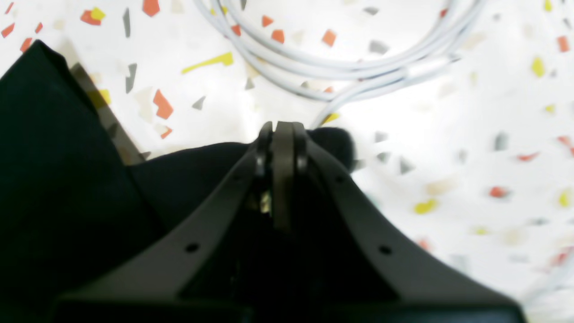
depth of the t-shirt at pixel [67, 179]
Give it in inches. Tell me briefly.
Its depth is about 5.1 inches.
What depth does the camera see point [22, 127] at? Give it in inches. Tell me briefly.
Estimated at 5.1 inches.
i need the depth for point [104, 154]
Give it in inches. Tell me briefly.
5.1 inches from the camera.
i need the depth for point [521, 203]
Give it in inches. Tell me briefly.
About 5.1 inches.
Given point [560, 198] and point [210, 207], return the one farther from the camera. Tell me briefly.
point [560, 198]
Find the depth of point [159, 156]. Give it in inches. Tell me briefly.
Depth: 5.2 inches.
How far is the t-shirt at pixel [67, 179] away from point [521, 203]? Give it in inches. Tell me briefly.
Around 9.5 inches.
please estimate depth for point [167, 189]
Give it in inches. Tell me briefly.
About 4.8 inches from the camera.
